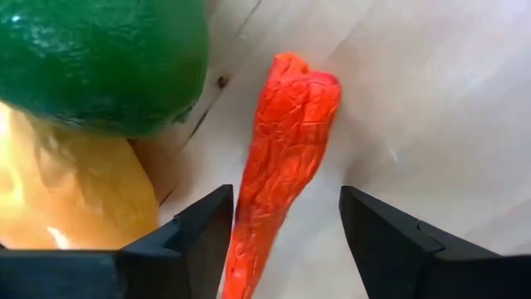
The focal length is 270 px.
Operator: Reading the camera's view from left to right, is the gripper reached before the green round fruit located at (99, 61)?
Robot: no
Operator: Would a depth camera at this viewpoint give the green round fruit located at (99, 61) a greater depth reading than the red chili located at (282, 166)?
Robot: no
Operator: If you scanned the image starting at its left edge, which would you reach last, the green round fruit located at (99, 61) or the red chili located at (282, 166)?
Robot: the red chili
Operator: When a scanner sweeps this picture from top to bottom, does it reach the red chili located at (282, 166) earlier than the green round fruit located at (99, 61)?
Robot: no
